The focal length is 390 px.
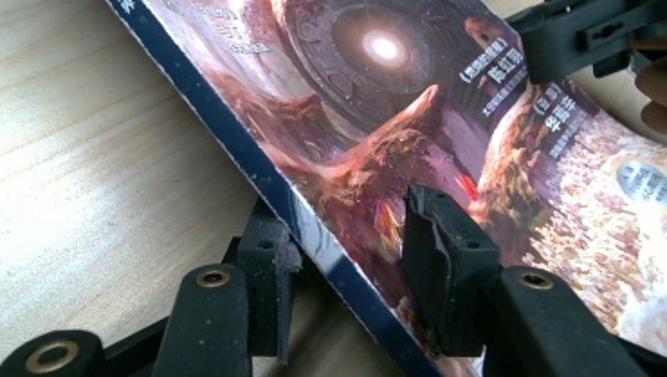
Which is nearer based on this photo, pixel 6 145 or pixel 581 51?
pixel 6 145

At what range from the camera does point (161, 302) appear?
88 mm

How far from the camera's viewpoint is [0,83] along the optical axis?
101mm

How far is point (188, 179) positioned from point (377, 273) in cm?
5.8

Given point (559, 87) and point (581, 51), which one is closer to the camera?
point (581, 51)

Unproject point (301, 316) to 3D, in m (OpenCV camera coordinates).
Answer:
(-0.008, 0.034, 0.103)

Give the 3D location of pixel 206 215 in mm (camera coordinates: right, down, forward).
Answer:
(-34, 7, 104)

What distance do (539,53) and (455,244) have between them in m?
0.132

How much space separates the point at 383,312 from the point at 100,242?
67mm

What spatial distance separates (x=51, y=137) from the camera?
0.098 m

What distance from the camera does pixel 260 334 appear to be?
0.240 feet

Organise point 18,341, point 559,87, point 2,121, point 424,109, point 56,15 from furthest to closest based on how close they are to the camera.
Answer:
1. point 559,87
2. point 424,109
3. point 56,15
4. point 2,121
5. point 18,341

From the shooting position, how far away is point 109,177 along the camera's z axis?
9.9 centimetres

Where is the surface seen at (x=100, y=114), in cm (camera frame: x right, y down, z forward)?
(-6.6, -2.1, 10.8)

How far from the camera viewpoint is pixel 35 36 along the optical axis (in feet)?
0.370

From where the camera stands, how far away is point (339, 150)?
114 millimetres

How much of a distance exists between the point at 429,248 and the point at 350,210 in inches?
0.93

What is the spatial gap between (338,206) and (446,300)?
0.112 ft

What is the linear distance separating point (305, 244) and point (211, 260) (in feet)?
0.100

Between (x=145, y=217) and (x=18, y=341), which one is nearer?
(x=18, y=341)

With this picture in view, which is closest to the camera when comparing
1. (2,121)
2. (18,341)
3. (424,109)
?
(18,341)

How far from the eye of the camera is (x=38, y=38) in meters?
0.113

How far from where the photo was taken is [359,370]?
3.99 inches
